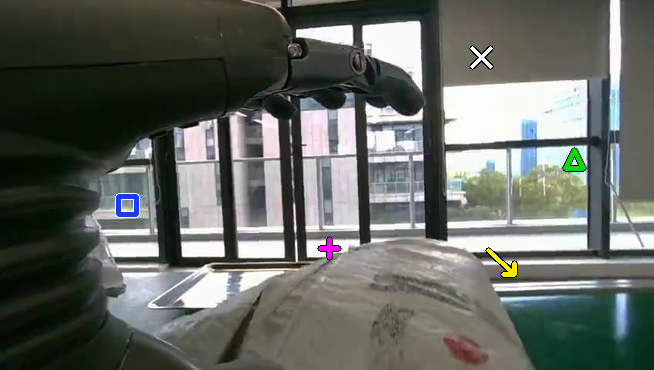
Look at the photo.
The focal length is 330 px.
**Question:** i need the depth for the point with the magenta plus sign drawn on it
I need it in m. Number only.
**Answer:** 2.98

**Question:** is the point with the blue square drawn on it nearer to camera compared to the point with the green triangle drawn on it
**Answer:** No

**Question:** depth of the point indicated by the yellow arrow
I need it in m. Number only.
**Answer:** 2.53

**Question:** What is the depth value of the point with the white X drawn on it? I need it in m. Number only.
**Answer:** 2.62

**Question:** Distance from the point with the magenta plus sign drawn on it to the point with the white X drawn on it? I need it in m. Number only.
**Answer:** 2.03

